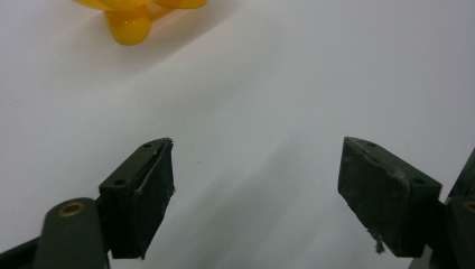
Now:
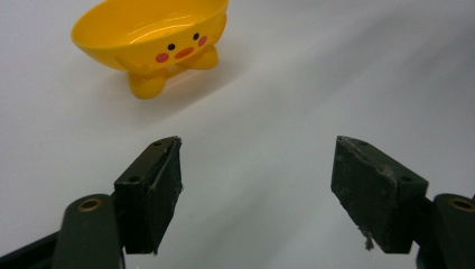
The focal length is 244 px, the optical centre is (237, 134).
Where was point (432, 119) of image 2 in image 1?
[446, 45]
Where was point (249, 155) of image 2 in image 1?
[253, 95]
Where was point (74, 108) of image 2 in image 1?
[48, 60]
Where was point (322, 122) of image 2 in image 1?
[328, 56]
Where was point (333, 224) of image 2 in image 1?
hidden
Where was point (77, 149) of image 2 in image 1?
[60, 105]
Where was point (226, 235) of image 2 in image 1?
[238, 179]
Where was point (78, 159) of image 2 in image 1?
[63, 115]
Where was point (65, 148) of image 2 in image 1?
[45, 104]
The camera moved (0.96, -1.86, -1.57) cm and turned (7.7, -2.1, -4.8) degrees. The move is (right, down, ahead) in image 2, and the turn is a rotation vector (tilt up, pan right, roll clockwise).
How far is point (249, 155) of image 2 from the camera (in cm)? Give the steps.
Match in image 1: (253, 95)
Lens distortion: small
With the camera's turn undone = (253, 95) rotated by (-7.7, 2.1, 4.8) degrees = (264, 130)
Disparity in y = 130 - 155 = -25 px
Pixels from centre = 130 - 134 = -4 px
Depth = (focal length * move down - pixels from centre * move ahead) / disparity = (244 * (-1.86) - (-4) * (-1.57)) / (-25) = (-453.84 - 6.28) / (-25) = -460.12 / (-25) = 18.4 cm
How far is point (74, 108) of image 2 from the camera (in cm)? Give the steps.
Match in image 1: (48, 60)
Lens distortion: small
With the camera's turn undone = (48, 60) rotated by (-7.7, 2.1, 4.8) degrees = (73, 82)
Disparity in y = 82 - 108 = -26 px
Pixels from centre = 82 - 134 = -52 px
Depth = (focal length * move down - pixels from centre * move ahead) / disparity = (244 * (-1.86) - (-52) * (-1.57)) / (-26) = (-453.84 - 81.64) / (-26) = -535.48 / (-26) = 20.6 cm
